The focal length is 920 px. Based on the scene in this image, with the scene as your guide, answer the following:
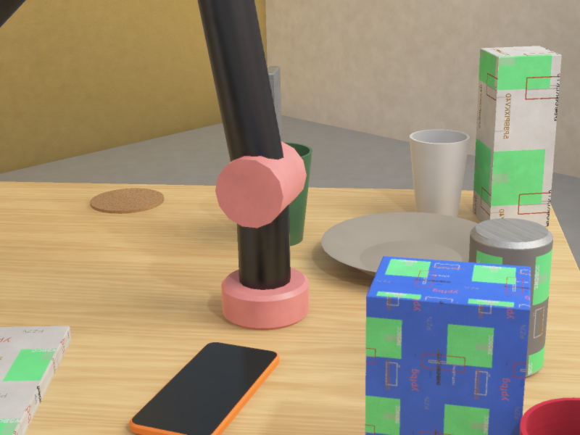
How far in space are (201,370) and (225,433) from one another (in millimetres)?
88

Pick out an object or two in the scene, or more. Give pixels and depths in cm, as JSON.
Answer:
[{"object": "phone", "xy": [206, 391], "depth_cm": 73.5}, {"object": "plate", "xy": [398, 238], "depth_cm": 106.3}, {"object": "coaster", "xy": [127, 201], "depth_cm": 122.3}, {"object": "box", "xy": [515, 133], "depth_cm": 106.3}]

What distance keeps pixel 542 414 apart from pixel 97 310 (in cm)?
49.8

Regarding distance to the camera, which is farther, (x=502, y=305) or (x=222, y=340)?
(x=222, y=340)

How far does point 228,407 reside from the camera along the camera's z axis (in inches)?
27.98

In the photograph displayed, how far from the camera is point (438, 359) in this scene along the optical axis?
0.538m

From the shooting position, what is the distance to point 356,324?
0.864 metres

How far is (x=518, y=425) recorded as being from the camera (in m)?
0.539

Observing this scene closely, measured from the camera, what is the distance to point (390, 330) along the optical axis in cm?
54.0

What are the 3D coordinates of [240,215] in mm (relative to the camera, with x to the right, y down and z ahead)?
(-45, -2, 828)

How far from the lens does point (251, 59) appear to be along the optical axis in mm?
797

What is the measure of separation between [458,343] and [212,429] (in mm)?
232

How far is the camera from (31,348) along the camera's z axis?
798mm

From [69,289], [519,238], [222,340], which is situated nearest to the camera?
[519,238]

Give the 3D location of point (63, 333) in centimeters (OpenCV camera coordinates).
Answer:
(-20.4, 10.4, 82.6)

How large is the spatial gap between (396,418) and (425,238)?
20.47 inches

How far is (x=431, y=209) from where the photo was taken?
3.652 feet

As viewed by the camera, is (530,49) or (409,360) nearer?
(409,360)
